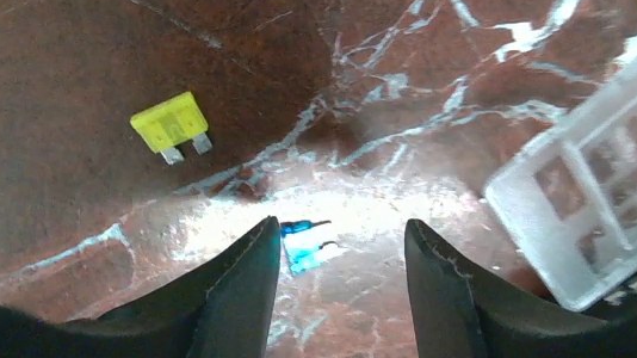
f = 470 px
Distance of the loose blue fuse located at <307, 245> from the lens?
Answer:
6.7 inches
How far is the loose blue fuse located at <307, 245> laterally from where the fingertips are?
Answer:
left 0.3 inches
